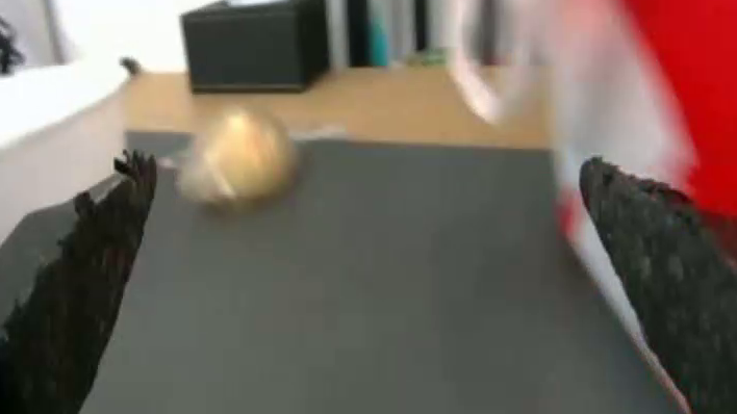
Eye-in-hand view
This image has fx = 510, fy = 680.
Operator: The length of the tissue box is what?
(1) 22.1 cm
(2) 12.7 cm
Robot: (1)
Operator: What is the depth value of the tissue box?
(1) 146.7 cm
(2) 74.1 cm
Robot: (2)
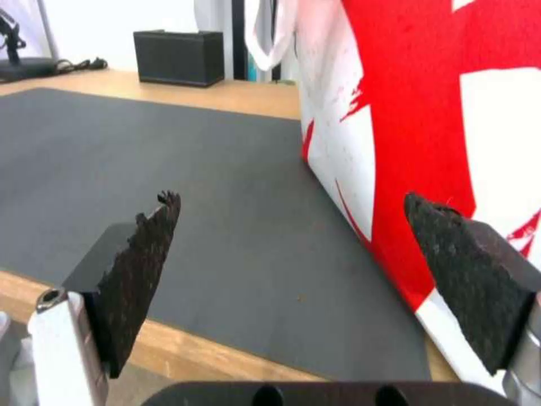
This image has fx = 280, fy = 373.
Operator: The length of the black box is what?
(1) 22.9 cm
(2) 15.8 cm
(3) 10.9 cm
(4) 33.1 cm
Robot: (1)
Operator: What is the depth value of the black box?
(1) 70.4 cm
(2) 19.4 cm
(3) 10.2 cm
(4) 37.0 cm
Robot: (1)
